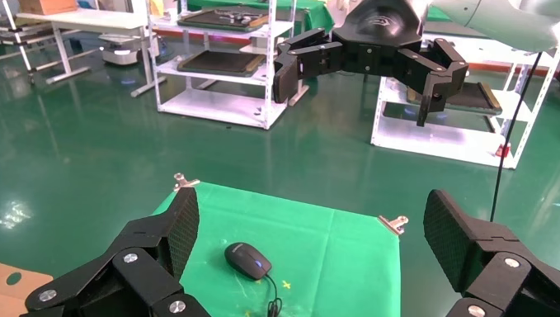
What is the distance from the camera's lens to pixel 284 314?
23.84 inches

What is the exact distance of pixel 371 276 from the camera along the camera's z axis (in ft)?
2.241

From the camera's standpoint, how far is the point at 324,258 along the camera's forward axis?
0.717m

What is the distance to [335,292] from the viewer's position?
0.648 m

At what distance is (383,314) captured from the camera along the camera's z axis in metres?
0.610

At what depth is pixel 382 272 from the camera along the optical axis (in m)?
0.691

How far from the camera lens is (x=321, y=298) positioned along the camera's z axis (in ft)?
2.089
